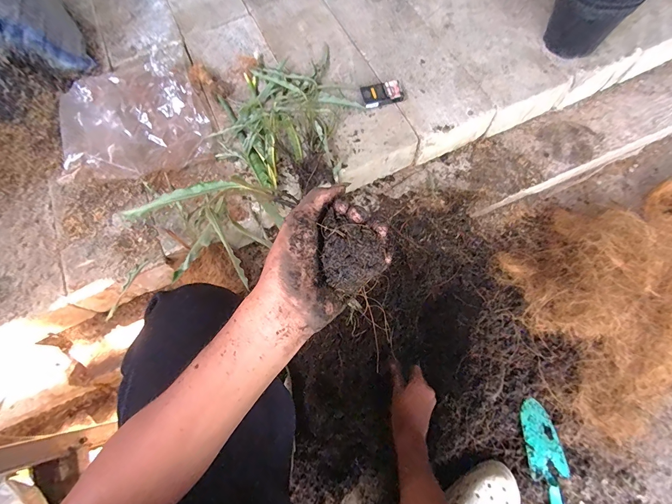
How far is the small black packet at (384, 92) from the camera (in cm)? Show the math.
Edge pixels: (362, 98), (403, 90)
Real size ≈ 9.8 cm
Apparent size = √((403 - 362)² + (98 - 90)²) = 42 px
Focal length ≈ 330 px
Distance from the camera = focal length × real size / apparent size = 330 × 9.8 / 42 = 77.0 cm
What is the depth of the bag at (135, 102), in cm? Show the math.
Edge pixels: (60, 178), (210, 122)
Real size ≈ 37.7 cm
Apparent size = √((210 - 60)² + (178 - 122)²) = 160 px
Distance from the camera = focal length × real size / apparent size = 330 × 37.7 / 160 = 77.8 cm
